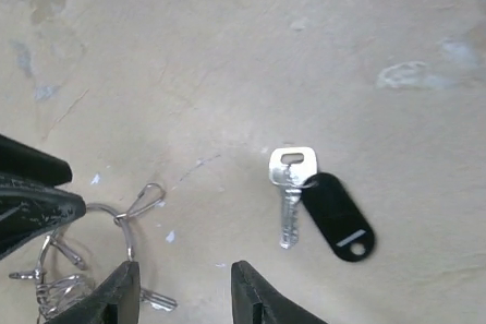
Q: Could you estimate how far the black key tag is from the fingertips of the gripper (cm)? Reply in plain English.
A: 10.1 cm, roughly.
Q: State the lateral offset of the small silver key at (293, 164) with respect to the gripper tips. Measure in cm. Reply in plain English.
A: Looks like 5.8 cm to the right.
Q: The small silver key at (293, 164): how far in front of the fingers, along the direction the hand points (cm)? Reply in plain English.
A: Close to 8.7 cm.
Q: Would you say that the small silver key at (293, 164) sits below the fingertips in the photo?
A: No.
